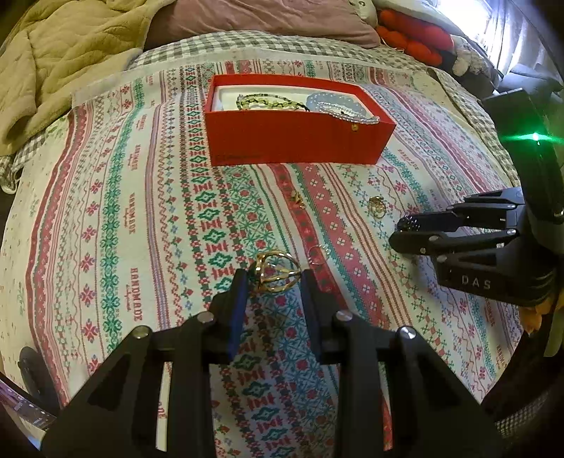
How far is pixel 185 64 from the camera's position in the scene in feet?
0.882

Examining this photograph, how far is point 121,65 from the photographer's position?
9.68 inches

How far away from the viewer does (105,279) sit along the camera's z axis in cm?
12.4

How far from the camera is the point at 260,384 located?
0.324 ft

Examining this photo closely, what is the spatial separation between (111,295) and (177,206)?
8.8cm

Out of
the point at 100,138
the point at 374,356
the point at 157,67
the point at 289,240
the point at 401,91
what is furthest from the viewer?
the point at 401,91

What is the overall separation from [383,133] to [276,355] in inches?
8.18

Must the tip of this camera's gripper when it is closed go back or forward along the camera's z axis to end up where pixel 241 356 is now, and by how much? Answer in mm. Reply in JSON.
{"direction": "back", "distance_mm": 23}

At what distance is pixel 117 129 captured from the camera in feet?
0.704

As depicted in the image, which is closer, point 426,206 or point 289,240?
point 289,240

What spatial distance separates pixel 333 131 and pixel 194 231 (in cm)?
14.1

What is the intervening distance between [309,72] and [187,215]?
348 mm

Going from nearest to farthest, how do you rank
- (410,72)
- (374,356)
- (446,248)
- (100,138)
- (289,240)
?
1. (374,356)
2. (446,248)
3. (289,240)
4. (100,138)
5. (410,72)

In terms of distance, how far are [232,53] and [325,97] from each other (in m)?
0.219

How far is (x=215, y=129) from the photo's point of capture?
155 millimetres

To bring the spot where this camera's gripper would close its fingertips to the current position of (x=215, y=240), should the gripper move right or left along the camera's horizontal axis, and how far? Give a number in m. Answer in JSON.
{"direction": "left", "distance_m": 0.040}

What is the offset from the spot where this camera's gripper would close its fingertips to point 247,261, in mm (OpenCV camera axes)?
(-17, -8, 14)

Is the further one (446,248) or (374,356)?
(446,248)

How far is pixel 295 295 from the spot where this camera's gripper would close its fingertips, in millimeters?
20

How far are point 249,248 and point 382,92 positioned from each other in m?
0.380

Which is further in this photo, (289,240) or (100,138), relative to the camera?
(100,138)

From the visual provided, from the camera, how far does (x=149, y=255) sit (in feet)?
0.457

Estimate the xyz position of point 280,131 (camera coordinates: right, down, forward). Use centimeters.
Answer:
(0.6, -7.4, 16.8)

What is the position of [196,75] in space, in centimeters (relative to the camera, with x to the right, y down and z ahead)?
(-12.4, -23.7, 27.7)

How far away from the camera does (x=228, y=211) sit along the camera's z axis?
0.161 m

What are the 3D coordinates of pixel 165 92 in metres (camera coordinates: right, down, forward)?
(-0.169, -0.206, 0.268)

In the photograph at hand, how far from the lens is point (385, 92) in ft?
1.050
